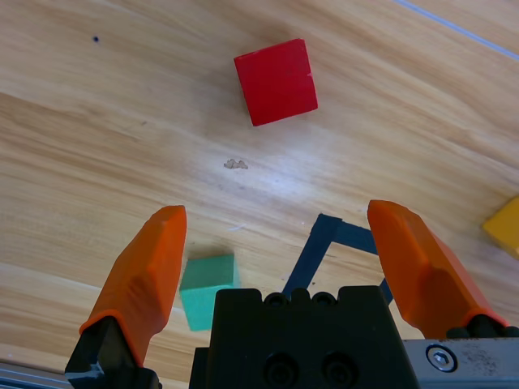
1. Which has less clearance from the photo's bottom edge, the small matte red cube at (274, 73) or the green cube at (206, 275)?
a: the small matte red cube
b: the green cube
b
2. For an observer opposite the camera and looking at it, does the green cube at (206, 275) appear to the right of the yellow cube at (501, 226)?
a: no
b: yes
b
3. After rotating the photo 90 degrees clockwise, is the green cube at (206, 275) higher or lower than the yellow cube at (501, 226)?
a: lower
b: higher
b
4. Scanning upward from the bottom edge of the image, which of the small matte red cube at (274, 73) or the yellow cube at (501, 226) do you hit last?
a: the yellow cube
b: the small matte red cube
b
